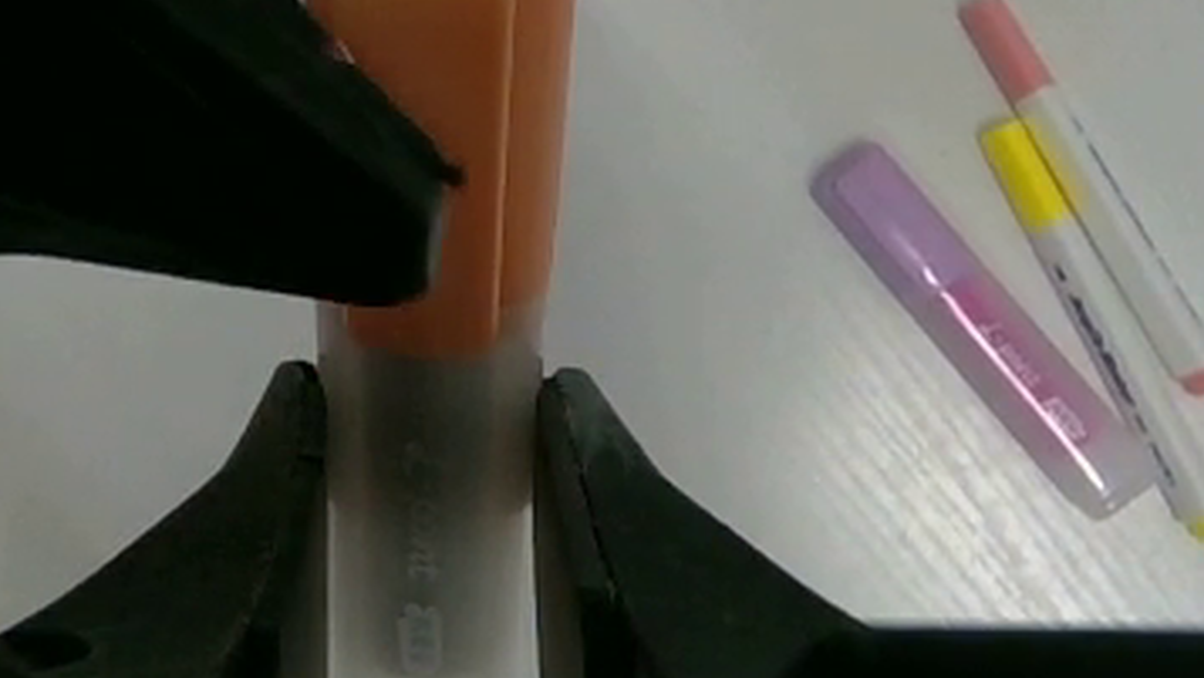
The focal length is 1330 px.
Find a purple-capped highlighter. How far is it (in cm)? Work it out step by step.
Pixel: (895, 227)
Edge pixels: (837, 160), (1129, 501)
Span in pixels = √((1129 − 837)² + (501 − 160)²) = 449 px
Actual span ≈ 11.9 cm
Distance = focal length × actual span ÷ span in pixels = 1330 × 11.9 ÷ 449 = 35.2 cm
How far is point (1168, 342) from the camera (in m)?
0.35
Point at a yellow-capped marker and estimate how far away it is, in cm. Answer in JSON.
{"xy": [1134, 379], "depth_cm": 35.3}
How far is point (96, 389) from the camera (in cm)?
43.0
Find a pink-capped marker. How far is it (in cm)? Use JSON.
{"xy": [1016, 65], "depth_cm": 37.0}
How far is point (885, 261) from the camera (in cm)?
36.9
